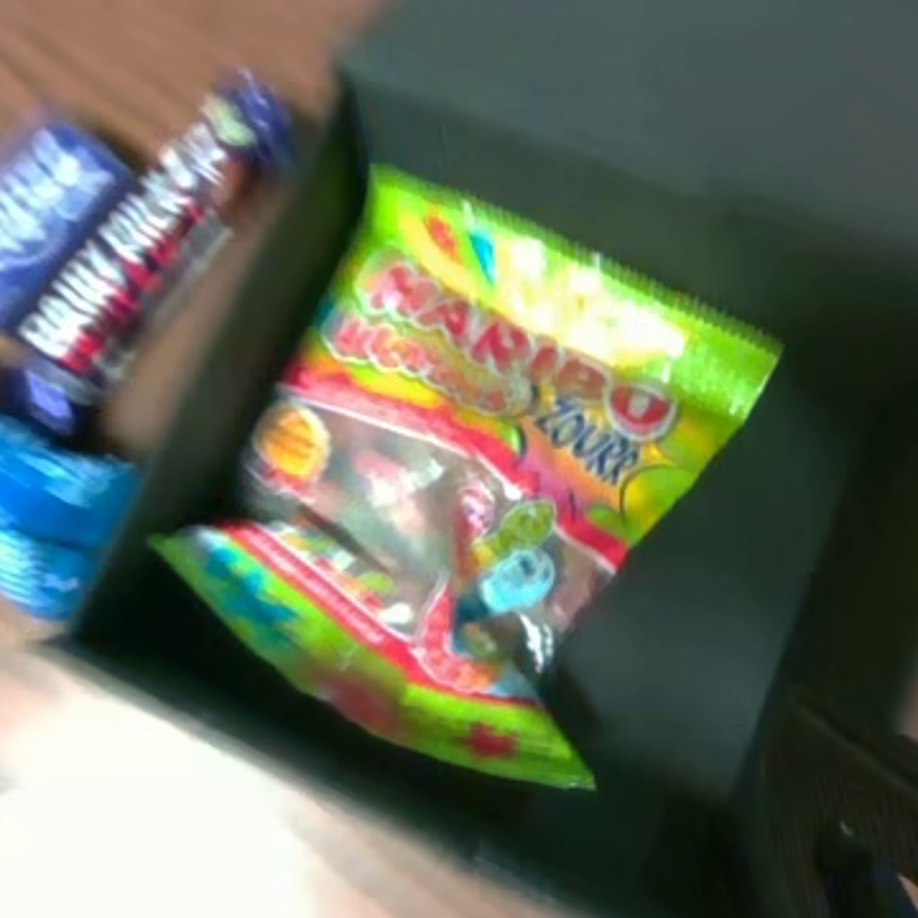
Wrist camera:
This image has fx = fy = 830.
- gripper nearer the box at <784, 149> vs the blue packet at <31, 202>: box
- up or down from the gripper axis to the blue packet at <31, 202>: up
